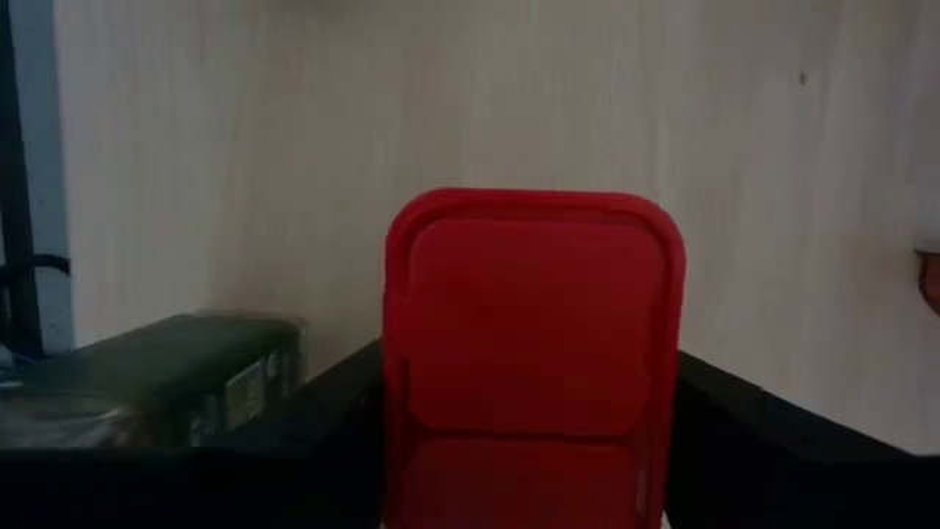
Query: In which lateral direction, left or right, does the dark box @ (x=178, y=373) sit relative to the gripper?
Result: Left
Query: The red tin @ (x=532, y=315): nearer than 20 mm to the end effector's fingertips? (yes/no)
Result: No
